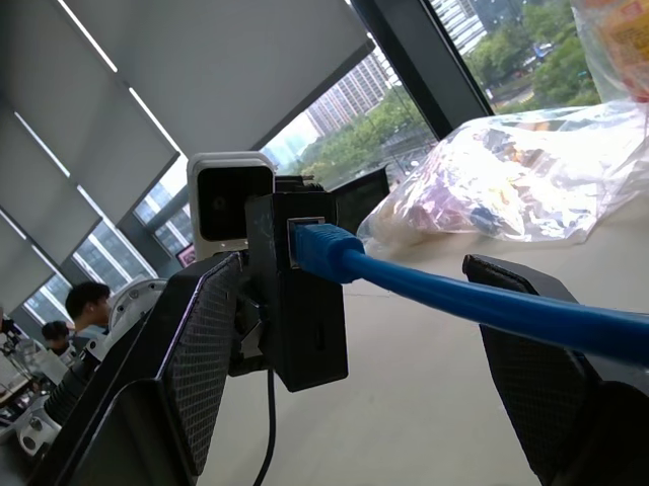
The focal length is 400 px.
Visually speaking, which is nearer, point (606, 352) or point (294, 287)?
point (606, 352)

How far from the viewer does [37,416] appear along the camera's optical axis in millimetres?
324

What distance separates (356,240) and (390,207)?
1.638 ft

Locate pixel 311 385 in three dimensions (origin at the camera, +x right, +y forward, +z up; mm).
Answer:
(-2, 129, -46)

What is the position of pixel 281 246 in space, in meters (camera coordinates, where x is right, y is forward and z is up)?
(-0.012, 0.129, -0.001)

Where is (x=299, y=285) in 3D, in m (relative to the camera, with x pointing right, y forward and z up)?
(-0.006, 0.128, -0.014)

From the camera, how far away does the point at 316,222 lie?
0.13 m

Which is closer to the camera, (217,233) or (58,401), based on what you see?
(217,233)

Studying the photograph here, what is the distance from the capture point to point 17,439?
0.32m

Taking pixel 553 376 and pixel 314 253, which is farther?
pixel 314 253

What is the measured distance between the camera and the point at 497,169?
0.48m

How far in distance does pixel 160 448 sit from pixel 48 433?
341 mm

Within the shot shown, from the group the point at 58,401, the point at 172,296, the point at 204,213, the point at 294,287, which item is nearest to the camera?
the point at 172,296

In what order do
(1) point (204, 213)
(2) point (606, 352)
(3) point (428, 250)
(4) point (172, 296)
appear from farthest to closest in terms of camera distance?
1. (3) point (428, 250)
2. (1) point (204, 213)
3. (4) point (172, 296)
4. (2) point (606, 352)

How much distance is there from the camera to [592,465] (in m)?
0.06

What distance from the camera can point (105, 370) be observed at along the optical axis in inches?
2.39

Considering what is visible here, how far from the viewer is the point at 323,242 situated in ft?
0.31

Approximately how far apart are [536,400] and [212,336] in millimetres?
62

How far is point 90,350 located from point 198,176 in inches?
6.46

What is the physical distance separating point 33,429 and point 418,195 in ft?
1.58

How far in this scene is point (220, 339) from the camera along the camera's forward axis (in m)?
0.08

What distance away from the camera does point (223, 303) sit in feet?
0.28

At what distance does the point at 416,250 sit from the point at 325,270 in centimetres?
48.2
